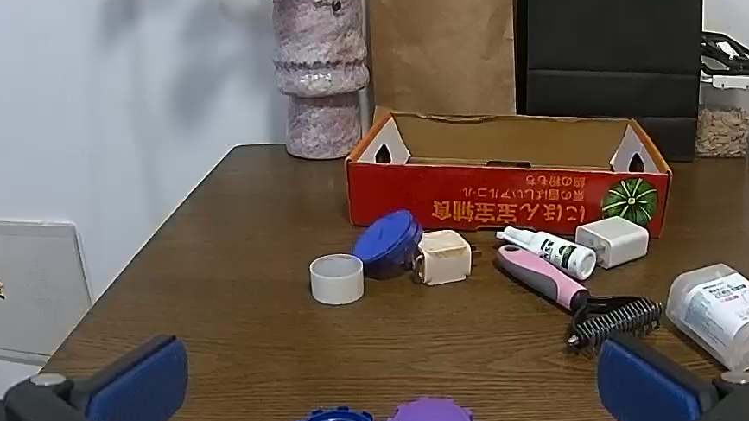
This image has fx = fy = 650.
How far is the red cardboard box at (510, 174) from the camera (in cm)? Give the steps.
Real span ≈ 32.0 cm
Opposite edges: (345, 168), (669, 180)
Span in the image = sqrt((669 - 345)^2 + (180 - 168)^2) = 324 px
Distance = focal length * real span / span in the image = 650 * 32.0 / 324 = 64.2 cm
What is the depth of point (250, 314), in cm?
50.1
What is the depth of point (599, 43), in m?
0.811
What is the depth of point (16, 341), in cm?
115.0
